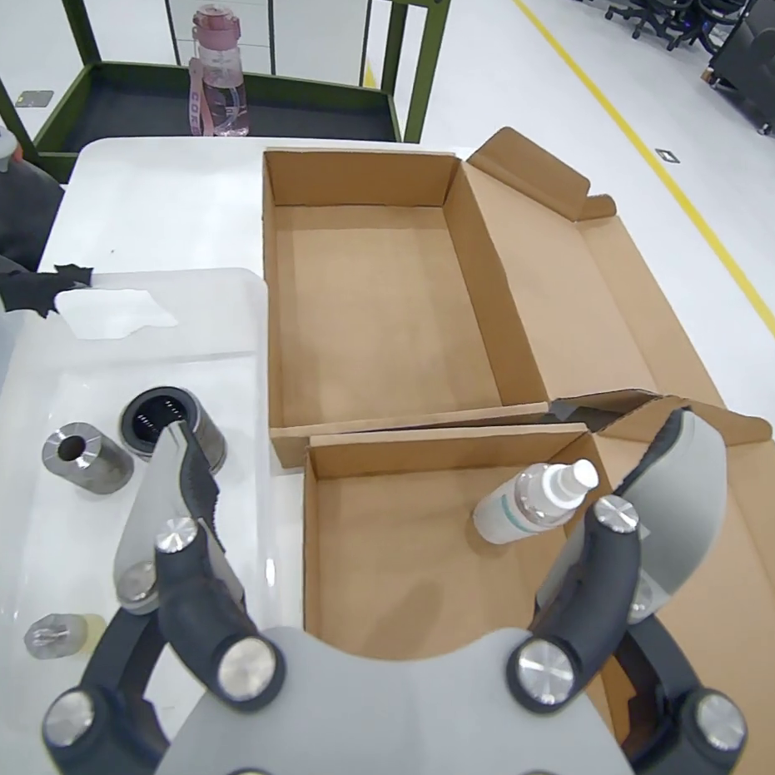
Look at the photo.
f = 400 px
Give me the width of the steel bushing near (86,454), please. around 3.8 cm
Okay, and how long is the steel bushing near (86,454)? around 5.9 cm
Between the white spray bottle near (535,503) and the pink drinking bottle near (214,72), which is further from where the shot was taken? the pink drinking bottle
